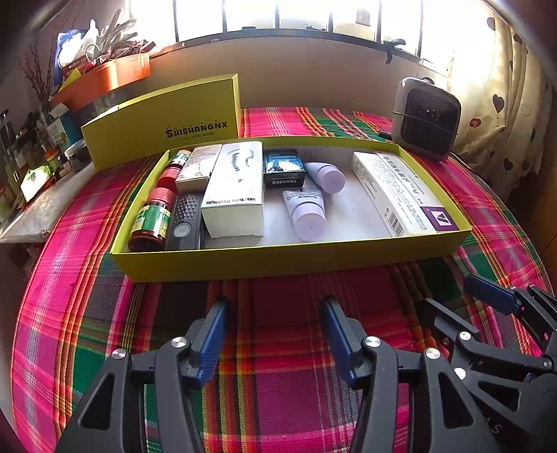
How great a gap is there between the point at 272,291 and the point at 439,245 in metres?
0.133

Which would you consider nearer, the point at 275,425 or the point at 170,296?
the point at 275,425

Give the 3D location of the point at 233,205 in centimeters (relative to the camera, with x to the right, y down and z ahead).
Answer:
(-2.8, -2.6, 13.5)

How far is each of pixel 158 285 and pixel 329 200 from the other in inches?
6.22

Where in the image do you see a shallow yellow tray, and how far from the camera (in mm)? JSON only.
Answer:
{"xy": [278, 260], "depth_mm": 122}

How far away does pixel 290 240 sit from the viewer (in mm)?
156

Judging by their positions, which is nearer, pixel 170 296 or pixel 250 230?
pixel 170 296

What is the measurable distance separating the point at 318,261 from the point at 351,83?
56.9 cm

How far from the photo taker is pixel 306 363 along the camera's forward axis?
104 mm

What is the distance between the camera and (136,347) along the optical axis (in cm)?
10.5

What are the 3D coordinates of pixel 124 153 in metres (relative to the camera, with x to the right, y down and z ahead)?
(-0.246, -0.148, 0.260)

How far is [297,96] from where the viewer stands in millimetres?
473

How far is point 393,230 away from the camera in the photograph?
154mm

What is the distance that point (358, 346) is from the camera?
0.238 ft

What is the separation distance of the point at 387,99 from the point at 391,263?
0.578 m

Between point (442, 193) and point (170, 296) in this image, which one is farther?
point (442, 193)

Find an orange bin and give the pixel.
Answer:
(111,76)

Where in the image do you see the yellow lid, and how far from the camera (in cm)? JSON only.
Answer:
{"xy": [167, 122], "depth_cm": 24.1}

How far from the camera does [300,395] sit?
3.64 inches

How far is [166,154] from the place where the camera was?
0.196 meters

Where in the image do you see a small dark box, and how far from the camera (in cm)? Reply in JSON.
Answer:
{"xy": [284, 167], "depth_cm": 18.9}

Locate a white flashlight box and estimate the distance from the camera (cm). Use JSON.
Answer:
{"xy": [236, 188], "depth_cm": 14.6}
